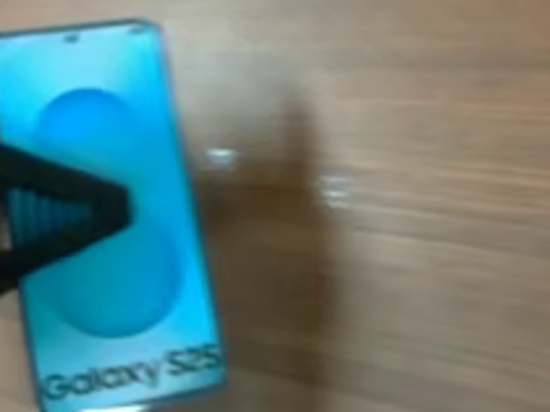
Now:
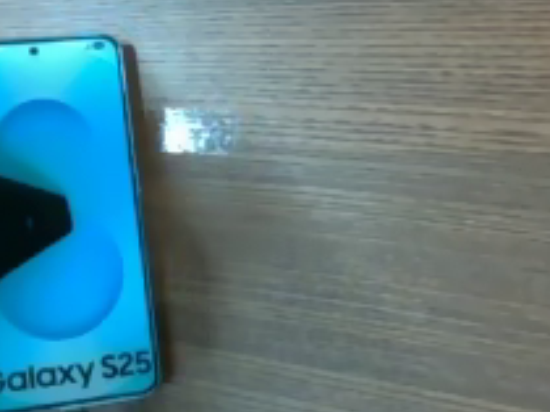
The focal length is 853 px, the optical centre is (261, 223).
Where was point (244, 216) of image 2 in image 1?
[383, 269]
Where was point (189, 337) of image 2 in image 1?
[322, 382]
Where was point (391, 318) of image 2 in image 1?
[527, 378]
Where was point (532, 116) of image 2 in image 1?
out of view
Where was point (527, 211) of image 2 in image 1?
out of view
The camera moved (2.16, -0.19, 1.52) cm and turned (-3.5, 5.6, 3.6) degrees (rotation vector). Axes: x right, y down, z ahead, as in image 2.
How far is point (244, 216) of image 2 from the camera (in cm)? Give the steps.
In image 1: (383, 269)
Lens distortion: small
With the camera's turn undone = (383, 269) rotated by (3.5, -5.6, -3.6) degrees = (300, 212)
Disparity in x = 300 − 244 = 56 px
Pixels from centre = 300 − 261 = 39 px
Depth = (focal length × move right − pixels from centre × move ahead) / disparity = (853 × 2.16 − 39 × 1.52) / 56 = (1842.48 − 59.28) / 56 = 1783.2 / 56 = 31.8 cm
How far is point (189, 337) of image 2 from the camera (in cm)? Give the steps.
In image 1: (322, 382)
Lens distortion: small
With the camera's turn undone = (322, 382) rotated by (3.5, -5.6, -3.6) degrees = (246, 327)
Disparity in x = 246 − 189 = 57 px
Pixels from centre = 246 − 261 = -15 px
Depth = (focal length × move right − pixels from centre × move ahead) / disparity = (853 × 2.16 − (-15) × 1.52) / 57 = (1842.48 − (-22.8)) / 57 = 1865.28 / 57 = 32.7 cm
